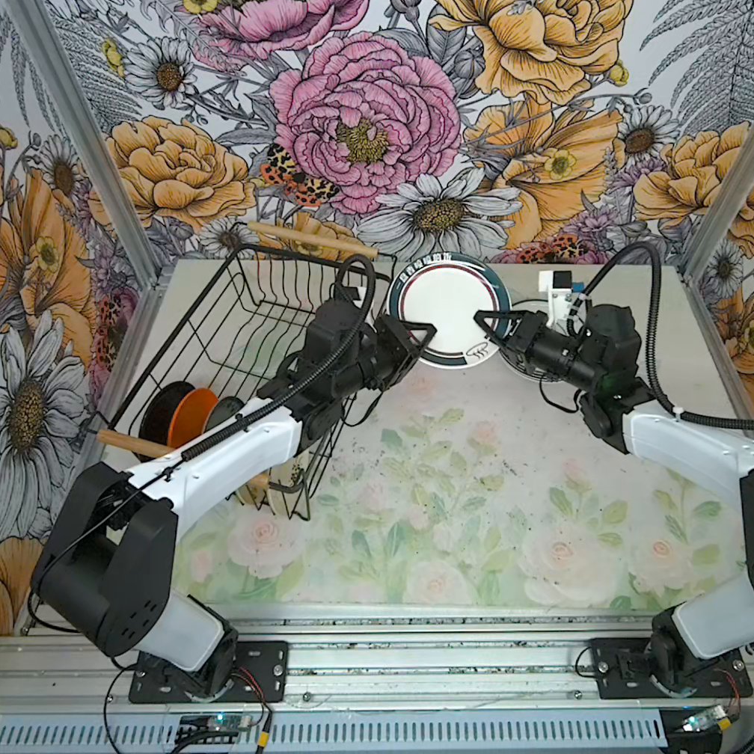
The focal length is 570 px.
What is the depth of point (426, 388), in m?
1.053
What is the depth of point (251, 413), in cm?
57.1
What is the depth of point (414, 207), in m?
1.161
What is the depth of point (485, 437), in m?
0.984
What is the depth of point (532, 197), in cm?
113.9
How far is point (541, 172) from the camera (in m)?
1.093
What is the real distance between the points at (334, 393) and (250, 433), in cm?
12.4
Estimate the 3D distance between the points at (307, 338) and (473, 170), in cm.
59.9
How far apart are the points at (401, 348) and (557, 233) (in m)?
0.643
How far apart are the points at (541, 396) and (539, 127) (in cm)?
52.6
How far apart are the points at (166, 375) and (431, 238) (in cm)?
60.0
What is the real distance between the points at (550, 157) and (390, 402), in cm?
54.7
